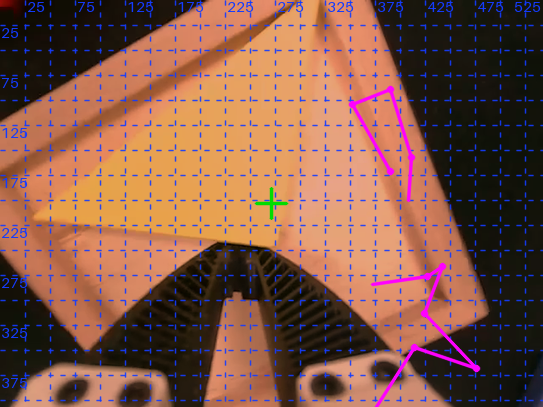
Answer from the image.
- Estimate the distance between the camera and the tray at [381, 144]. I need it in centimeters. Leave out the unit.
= 11.6
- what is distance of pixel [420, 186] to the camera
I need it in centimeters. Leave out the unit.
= 11.9
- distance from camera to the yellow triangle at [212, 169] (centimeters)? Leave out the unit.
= 11.8
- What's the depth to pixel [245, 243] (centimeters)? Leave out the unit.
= 11.9
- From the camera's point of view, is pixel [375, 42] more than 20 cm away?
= no
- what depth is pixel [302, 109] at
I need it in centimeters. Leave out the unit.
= 11.5
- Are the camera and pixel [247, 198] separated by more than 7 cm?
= yes
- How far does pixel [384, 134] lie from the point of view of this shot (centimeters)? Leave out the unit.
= 11.4
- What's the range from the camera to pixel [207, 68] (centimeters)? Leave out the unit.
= 11.0
